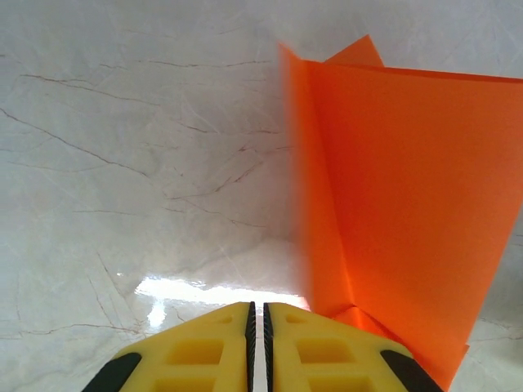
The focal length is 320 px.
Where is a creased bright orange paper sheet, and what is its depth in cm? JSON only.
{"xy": [411, 154], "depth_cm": 13.0}
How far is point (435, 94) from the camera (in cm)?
12.5
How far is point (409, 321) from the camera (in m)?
0.146
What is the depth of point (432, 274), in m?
0.142
